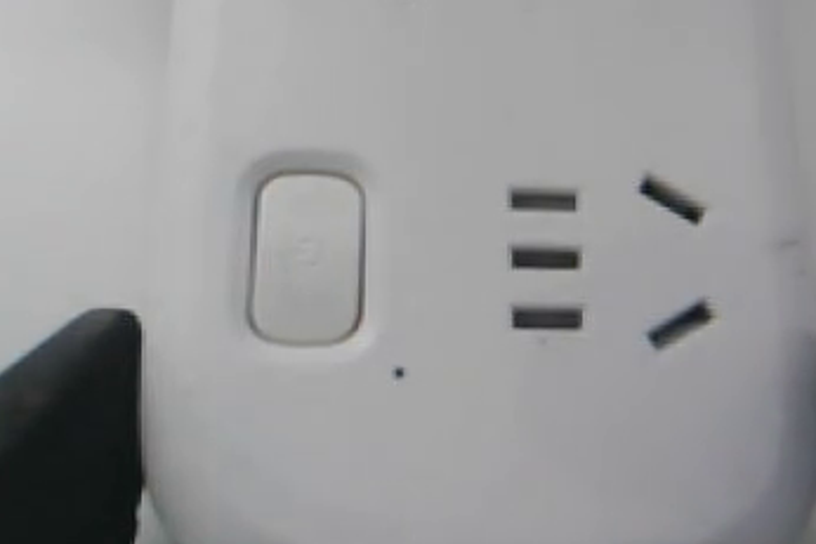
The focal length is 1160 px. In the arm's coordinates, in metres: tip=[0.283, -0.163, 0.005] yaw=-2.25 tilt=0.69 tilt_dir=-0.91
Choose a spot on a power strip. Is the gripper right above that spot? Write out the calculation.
Power strip: at (484, 342)
Going straight down, the gripper lands at: (492, 435)
Gap right in the picture ≈ -0.002 m
Gap up in the picture ≈ 0.009 m
Picture right, in the arm's axes = (cos(yaw), sin(yaw)) = (cos(-2.25), sin(-2.25)) = (-0.628, -0.778)
Picture up, in the arm's axes = (-sin(yaw), cos(yaw)) = (0.778, -0.628)
Move = gap right · picture right + gap up · picture up = -0.002 · (-0.628, -0.778) + 0.009 · (0.778, -0.628) = (0.008, -0.004) m
Goal = tip + move = (0.283, -0.163) + (0.008, -0.004) = (0.291, -0.167) m
Distance to move = √(0.008² + (-0.004)²) = 0.009 m
Lined up (within 0.02 m)? 0.009 < 0.02, so yes
